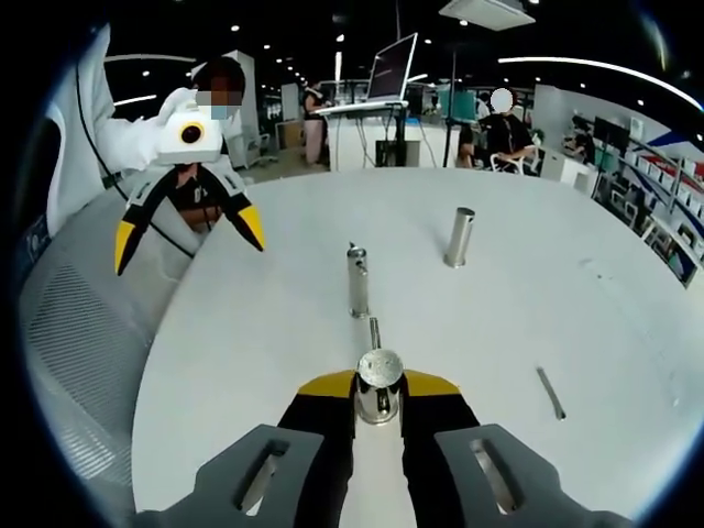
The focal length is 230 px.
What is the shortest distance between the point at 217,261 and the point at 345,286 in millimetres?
181

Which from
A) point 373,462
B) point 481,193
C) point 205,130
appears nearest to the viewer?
point 373,462

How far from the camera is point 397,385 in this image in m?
0.097

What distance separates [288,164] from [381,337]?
4138 mm

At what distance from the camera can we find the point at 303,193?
42.6cm

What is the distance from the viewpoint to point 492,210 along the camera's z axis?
367 mm

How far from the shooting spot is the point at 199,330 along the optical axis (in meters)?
0.177

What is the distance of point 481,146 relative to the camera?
1.764m

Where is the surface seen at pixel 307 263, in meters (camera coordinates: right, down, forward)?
(-0.065, -0.007, 0.254)

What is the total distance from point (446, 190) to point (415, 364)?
375 millimetres

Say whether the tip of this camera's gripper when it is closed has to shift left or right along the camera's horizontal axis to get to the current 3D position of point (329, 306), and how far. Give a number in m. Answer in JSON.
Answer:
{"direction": "left", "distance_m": 0.036}

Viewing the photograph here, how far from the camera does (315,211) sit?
358 mm

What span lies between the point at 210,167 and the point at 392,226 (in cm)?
24.4

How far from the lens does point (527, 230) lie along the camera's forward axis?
1.034 ft

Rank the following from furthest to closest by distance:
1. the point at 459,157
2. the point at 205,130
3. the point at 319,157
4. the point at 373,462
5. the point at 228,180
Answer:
1. the point at 319,157
2. the point at 459,157
3. the point at 228,180
4. the point at 205,130
5. the point at 373,462

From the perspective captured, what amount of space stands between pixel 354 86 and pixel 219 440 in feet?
16.615

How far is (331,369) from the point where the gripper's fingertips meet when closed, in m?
0.044

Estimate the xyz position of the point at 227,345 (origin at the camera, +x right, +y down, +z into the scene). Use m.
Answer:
(-0.119, 0.065, 0.167)

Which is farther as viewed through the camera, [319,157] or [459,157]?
[319,157]

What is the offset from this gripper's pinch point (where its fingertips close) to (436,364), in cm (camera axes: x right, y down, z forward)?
(4.8, 0.8, 3.1)

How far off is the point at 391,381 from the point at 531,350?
147mm

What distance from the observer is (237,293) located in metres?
0.217

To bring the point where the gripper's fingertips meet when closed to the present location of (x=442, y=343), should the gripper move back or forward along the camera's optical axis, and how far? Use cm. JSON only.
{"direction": "forward", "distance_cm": 4.5}

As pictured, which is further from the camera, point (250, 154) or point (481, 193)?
point (250, 154)

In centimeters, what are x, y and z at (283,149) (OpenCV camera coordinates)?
(-168.4, -245.2, 409.8)

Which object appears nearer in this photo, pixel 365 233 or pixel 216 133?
pixel 216 133

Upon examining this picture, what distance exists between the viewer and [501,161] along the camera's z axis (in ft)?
5.555
